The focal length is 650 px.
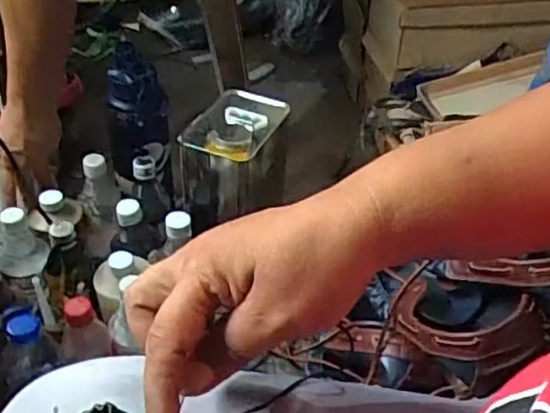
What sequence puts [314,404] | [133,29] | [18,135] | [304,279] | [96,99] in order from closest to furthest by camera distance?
[304,279] → [314,404] → [18,135] → [96,99] → [133,29]

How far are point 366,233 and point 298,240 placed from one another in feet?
0.097

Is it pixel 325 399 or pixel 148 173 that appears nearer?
pixel 325 399

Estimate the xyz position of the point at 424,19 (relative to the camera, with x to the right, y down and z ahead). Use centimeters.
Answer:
(23.7, -29.5, 103.0)

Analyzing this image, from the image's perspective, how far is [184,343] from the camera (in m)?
0.272

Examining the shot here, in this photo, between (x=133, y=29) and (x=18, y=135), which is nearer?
(x=18, y=135)

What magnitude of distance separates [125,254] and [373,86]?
678 mm

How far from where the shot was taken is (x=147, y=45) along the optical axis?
5.175ft

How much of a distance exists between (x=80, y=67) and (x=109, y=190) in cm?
60.3

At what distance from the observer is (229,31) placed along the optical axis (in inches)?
47.52

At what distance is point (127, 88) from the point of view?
0.905 meters

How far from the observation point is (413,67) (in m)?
1.080

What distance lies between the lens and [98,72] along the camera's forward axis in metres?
1.448

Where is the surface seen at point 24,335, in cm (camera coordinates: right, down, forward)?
(-24.7, 12.6, 64.3)

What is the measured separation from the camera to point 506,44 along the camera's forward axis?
3.532 ft

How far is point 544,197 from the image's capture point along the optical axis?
0.950 ft

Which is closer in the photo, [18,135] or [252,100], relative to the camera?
[18,135]

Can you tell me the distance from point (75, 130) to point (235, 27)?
364mm

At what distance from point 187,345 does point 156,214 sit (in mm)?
626

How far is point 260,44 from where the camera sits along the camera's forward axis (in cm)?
145.2

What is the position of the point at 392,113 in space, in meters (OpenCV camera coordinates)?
(0.193, -0.153, 1.069)

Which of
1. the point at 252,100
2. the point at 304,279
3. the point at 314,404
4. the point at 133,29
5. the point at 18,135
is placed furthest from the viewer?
the point at 133,29

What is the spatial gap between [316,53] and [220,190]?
0.609 metres
